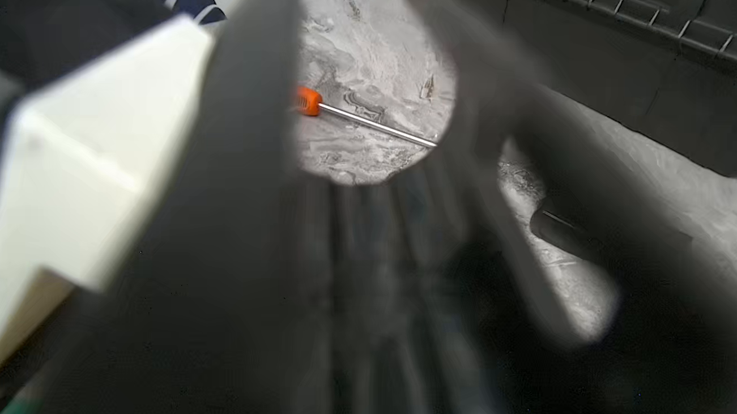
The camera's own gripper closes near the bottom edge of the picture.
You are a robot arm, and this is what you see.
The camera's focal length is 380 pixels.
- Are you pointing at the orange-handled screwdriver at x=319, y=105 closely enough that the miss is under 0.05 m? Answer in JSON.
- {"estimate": false}
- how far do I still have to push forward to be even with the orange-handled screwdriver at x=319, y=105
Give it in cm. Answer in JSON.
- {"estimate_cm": 31.5}
